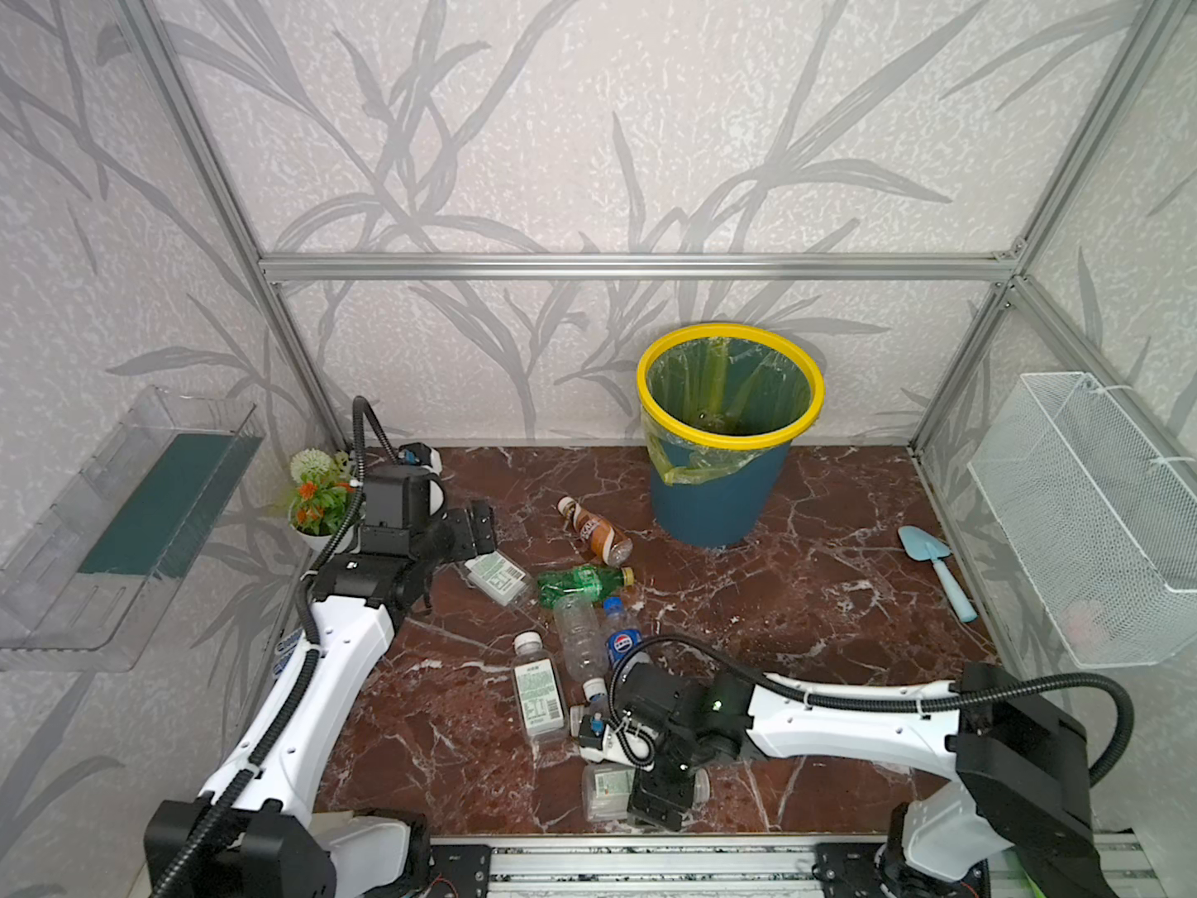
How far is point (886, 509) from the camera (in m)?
1.14
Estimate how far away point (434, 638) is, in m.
0.97
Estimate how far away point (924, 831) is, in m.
0.61
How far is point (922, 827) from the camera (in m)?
0.61
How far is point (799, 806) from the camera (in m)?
0.81
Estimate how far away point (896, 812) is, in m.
0.67
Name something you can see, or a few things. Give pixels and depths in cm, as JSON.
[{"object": "black green work glove", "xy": [1062, 866], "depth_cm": 75.2}, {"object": "brown Nescafe coffee bottle", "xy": [597, 540], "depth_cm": 102.8}, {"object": "clear unlabelled plastic bottle", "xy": [579, 618], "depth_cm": 92.8}, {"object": "crushed green plastic bottle", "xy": [579, 579], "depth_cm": 99.6}]
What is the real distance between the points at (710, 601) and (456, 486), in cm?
53.1
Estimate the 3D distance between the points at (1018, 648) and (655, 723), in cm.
71.9
